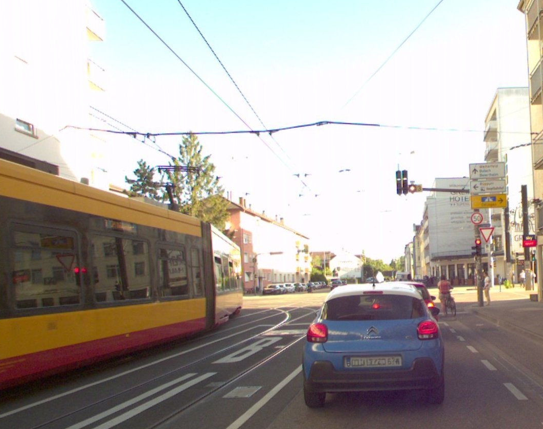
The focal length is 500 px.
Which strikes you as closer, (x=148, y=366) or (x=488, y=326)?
(x=148, y=366)

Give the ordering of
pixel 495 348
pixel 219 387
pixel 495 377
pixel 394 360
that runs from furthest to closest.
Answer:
pixel 495 348 > pixel 219 387 > pixel 495 377 > pixel 394 360

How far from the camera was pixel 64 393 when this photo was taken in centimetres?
818

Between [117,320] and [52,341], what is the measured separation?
1734 mm

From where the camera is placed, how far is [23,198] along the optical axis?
8312 mm

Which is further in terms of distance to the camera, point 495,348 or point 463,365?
point 495,348

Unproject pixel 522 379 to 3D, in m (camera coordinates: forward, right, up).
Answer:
(6.40, 3.64, -2.36)

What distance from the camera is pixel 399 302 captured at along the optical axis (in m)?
5.70

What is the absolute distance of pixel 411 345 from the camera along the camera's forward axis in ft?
17.6

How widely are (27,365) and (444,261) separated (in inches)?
2666

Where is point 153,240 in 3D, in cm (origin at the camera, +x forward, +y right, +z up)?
(1195, -233, -60)

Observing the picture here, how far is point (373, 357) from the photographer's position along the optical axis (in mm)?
5393

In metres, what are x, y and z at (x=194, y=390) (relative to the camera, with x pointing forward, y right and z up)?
(7.44, -1.01, -2.48)

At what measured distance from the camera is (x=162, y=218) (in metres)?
12.4

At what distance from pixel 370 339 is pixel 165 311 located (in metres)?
7.30

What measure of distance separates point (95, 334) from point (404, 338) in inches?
234

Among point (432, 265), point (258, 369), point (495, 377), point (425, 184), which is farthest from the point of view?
point (432, 265)

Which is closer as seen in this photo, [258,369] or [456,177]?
[258,369]

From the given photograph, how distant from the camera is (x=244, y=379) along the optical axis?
317 inches

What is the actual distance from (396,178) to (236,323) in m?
9.67

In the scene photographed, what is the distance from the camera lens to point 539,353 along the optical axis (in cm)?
822

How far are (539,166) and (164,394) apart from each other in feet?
56.5

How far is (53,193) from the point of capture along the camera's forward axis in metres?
8.90
